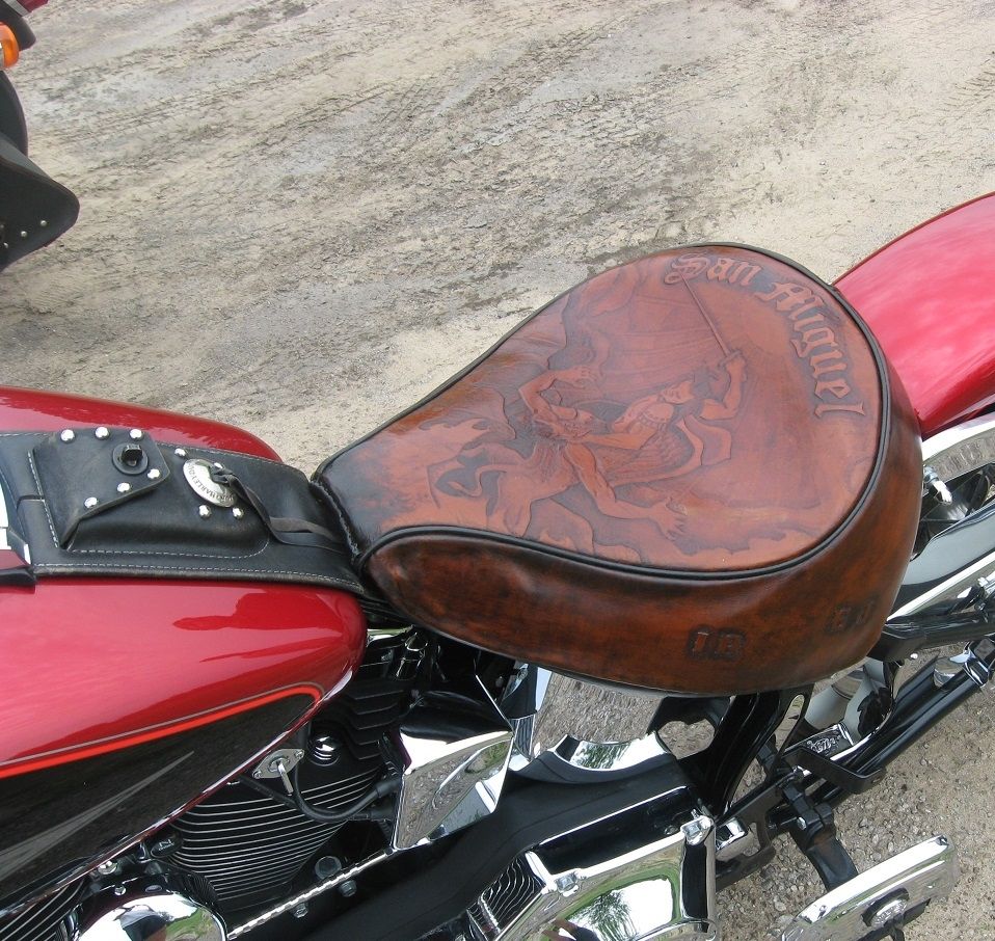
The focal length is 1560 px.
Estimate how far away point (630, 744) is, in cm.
120.4
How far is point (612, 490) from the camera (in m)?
1.04
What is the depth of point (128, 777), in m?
0.94
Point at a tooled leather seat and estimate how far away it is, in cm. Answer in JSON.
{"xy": [651, 482], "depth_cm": 104.7}
